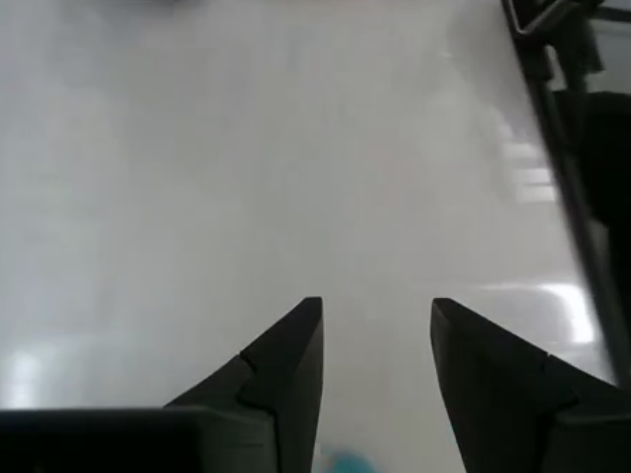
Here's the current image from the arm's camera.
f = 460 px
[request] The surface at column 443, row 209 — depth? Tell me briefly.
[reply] The z-distance from the camera to the surface at column 443, row 209 is 9.2 inches.
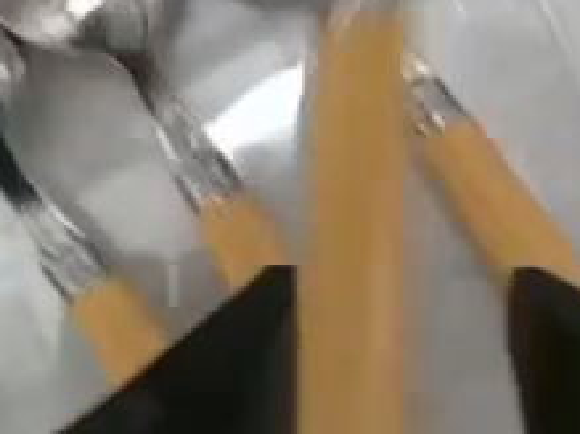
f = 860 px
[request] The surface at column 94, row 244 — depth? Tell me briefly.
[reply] The z-distance from the camera to the surface at column 94, row 244 is 7.4 inches.
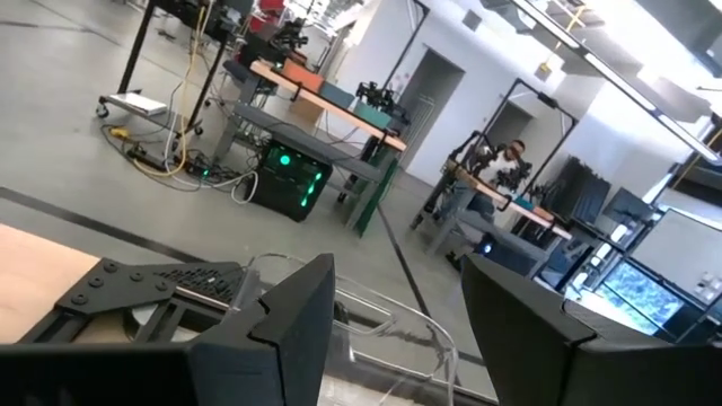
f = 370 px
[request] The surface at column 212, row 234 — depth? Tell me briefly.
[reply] The z-distance from the camera to the surface at column 212, row 234 is 67.1 inches.
